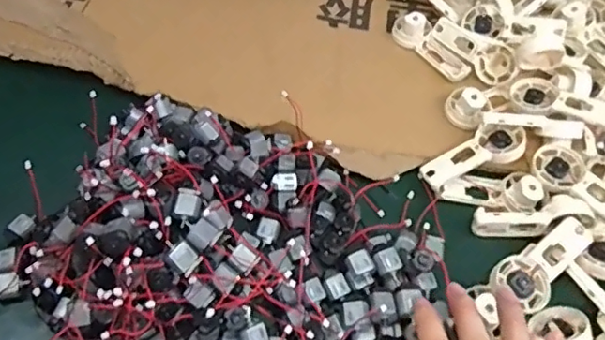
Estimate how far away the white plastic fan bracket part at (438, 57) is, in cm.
56.5
